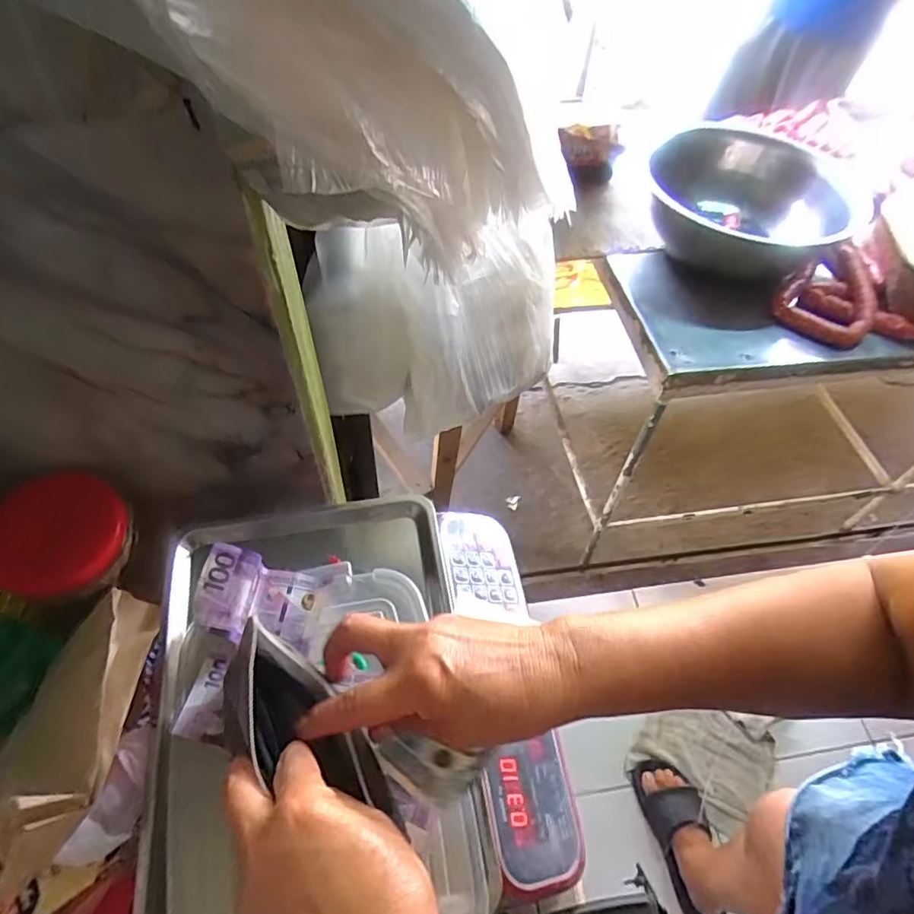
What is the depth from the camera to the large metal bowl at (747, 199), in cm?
103.8
